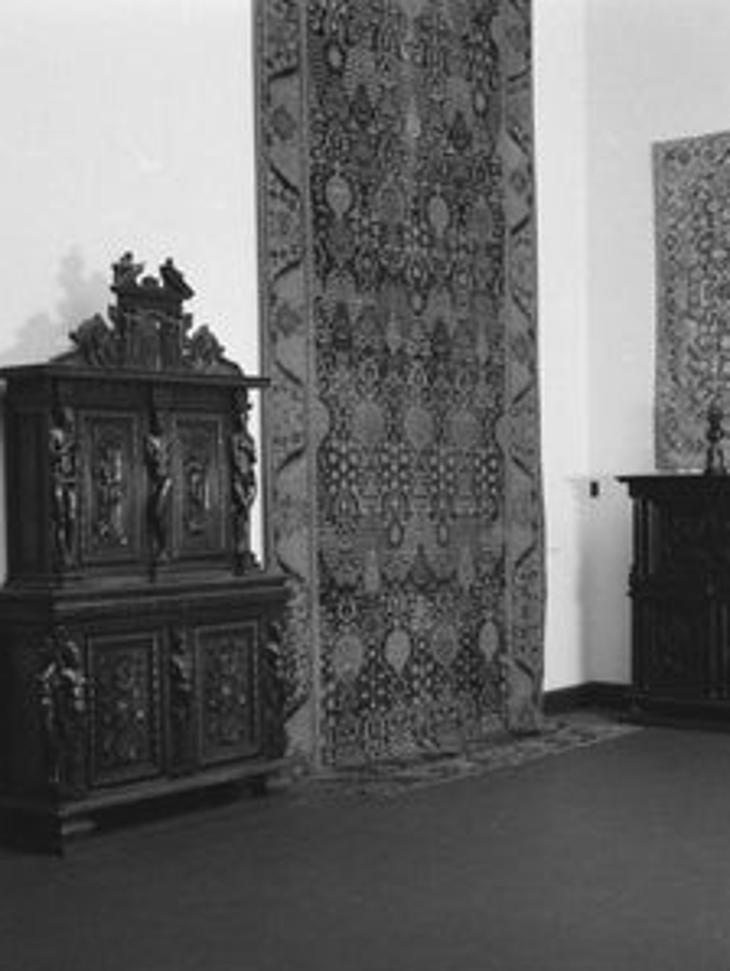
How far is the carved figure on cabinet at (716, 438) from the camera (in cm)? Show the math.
Edge pixels: (715, 404), (715, 474)
Real size ≈ 33.5 cm
Size in the image = 474 - 404 = 70 px
Focal length ≈ 1590 px
Distance = focal length × real size / size in the image = 1590 × 33.5 / 70 = 760.9 cm
